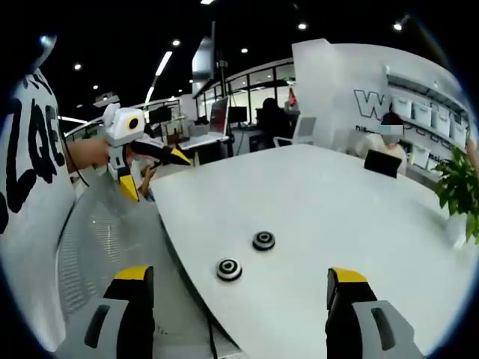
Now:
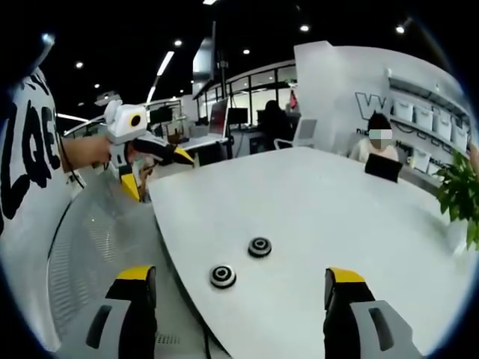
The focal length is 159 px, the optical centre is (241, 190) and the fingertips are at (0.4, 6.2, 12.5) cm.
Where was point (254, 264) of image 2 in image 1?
[259, 257]
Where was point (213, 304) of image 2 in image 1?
[220, 297]
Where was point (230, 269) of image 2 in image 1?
[236, 262]
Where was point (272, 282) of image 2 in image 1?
[276, 274]
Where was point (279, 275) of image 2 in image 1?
[283, 268]
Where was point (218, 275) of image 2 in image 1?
[225, 268]
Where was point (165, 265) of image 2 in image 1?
[170, 261]
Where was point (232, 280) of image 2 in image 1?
[238, 273]
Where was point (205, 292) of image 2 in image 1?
[211, 285]
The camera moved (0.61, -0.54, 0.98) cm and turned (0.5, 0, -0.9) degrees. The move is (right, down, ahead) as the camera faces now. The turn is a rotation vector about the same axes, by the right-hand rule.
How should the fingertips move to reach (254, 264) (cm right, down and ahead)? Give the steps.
In image 1: (259, 257)
Lens distortion: small
Without the rotation = (259, 257) rotated by (-0.5, 0, 0.9) degrees = (258, 259)
Disparity in y = 259 - 264 = -5 px, too small to triangulate
Estimated depth ≈ 26.2 cm
Right of the camera ≈ 2.5 cm
Down from the camera ≈ 13.4 cm
Offset = (right, down, depth) - fingertips = (2.5, 13.4, 26.2) - (0.4, 6.2, 12.5) = (2.1, 7.2, 13.7) cm
Between the fingers? no
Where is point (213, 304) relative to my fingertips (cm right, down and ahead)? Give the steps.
In image 1: (220, 297)
Lens distortion: too large to triangulate
Estimated depth ≈ 18.9 cm
Right of the camera ≈ -4.1 cm
Down from the camera ≈ 17.1 cm
Offset = (right, down, depth) - fingertips = (-4.1, 17.1, 18.9) - (0.4, 6.2, 12.5) = (-4.5, 10.9, 6.4) cm
Between the fingers? no
